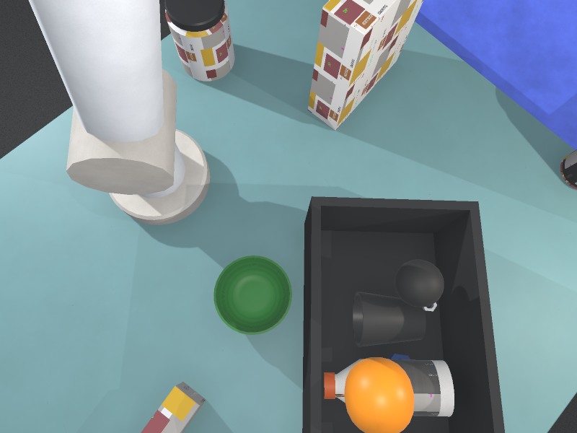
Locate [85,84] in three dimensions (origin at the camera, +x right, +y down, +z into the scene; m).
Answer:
(-0.155, -0.101, 0.311)

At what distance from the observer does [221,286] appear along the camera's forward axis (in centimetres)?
54.5

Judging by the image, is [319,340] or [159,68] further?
[319,340]

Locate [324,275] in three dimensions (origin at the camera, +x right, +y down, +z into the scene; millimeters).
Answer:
(51, 83, 573)

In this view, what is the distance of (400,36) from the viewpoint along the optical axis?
1.916ft

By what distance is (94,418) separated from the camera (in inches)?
20.33

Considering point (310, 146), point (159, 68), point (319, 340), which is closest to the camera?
point (159, 68)

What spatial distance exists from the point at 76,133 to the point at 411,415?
43.7cm

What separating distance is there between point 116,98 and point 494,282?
536mm

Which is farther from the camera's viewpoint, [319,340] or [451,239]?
[451,239]

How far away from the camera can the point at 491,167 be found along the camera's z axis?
2.071 feet

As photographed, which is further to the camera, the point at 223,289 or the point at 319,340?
the point at 223,289

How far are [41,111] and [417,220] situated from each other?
4.773 ft

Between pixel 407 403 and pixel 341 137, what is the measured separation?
391mm

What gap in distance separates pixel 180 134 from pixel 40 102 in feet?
3.883

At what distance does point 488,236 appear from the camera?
600mm

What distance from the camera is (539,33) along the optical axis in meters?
0.679

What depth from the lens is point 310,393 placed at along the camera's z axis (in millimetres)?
422

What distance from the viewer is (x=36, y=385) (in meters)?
0.525

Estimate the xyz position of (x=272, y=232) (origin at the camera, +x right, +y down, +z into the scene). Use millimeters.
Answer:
(-24, 23, 591)

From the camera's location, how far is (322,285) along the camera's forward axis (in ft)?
1.868

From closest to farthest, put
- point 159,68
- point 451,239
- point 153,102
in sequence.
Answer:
point 159,68, point 153,102, point 451,239

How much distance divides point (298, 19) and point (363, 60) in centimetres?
25.6
